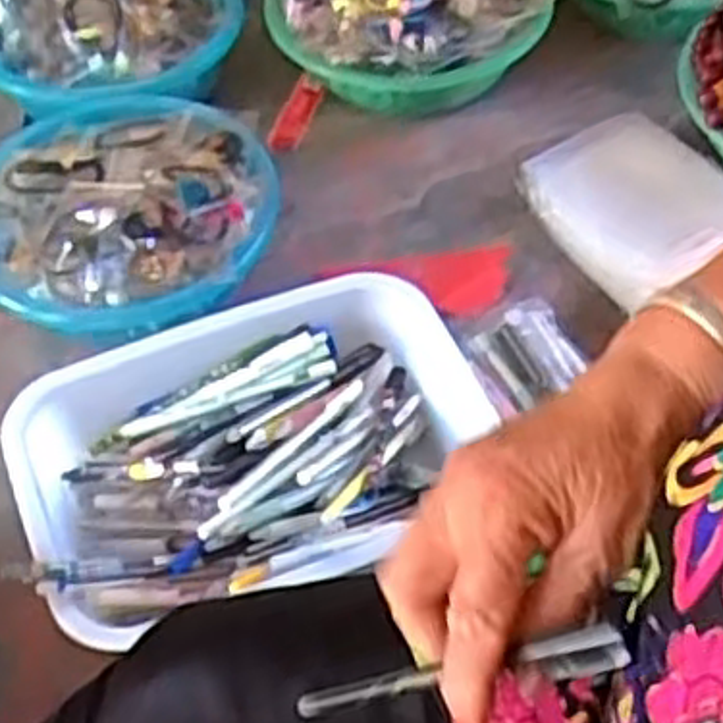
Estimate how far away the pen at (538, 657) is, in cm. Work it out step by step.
Opposite edges: (302, 718), (623, 644)
Actual size parallel to the image plane: about 11.3 cm
Size in pixels = sqrt((623 - 302)^2 + (718 - 644)^2) = 329 px
Focal length: about 1200 px
Distance from the camera = focal length * actual size / size in pixels = 1200 * 11.3 / 329 = 41.2 cm
